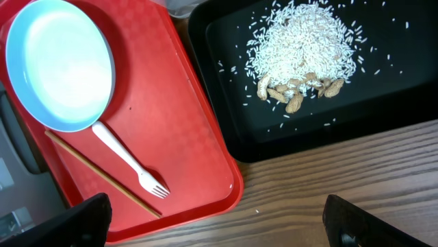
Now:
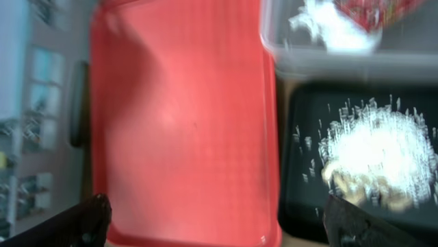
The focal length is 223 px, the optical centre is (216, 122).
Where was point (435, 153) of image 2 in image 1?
[349, 29]
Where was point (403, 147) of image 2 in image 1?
[318, 36]
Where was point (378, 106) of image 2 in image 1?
[283, 7]
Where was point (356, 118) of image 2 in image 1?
[267, 28]
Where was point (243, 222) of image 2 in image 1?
[213, 171]
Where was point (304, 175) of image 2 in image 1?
[245, 104]
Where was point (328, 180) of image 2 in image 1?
[266, 99]
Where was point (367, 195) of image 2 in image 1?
[306, 96]
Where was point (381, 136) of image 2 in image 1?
[294, 35]
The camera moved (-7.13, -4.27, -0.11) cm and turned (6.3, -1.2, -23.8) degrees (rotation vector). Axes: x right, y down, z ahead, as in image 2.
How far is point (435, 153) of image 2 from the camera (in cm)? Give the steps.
Same point in image 1: (349, 29)
Lens distortion: small
With the camera's turn undone = (349, 29) rotated by (-6.3, 1.2, 23.8) degrees = (373, 116)
Parallax in x = 373 - 435 = -62 px
Pixels from centre = 373 - 216 = 157 px
Depth = (focal length * move right - pixels from centre * move ahead) / parallax = (223 * (-7.13) - 157 * (-0.11)) / (-62) = (-1589.99 - (-17.27)) / (-62) = -1572.72 / (-62) = 25.4 cm
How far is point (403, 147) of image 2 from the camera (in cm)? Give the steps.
Same point in image 1: (318, 36)
Lens distortion: small
With the camera's turn undone = (318, 36) rotated by (-6.3, 1.2, 23.8) degrees = (342, 110)
Parallax in x = 342 - 403 = -61 px
Pixels from centre = 342 - 216 = 126 px
Depth = (focal length * move right - pixels from centre * move ahead) / parallax = (223 * (-7.13) - 126 * (-0.11)) / (-61) = (-1589.99 - (-13.86)) / (-61) = -1576.13 / (-61) = 25.8 cm
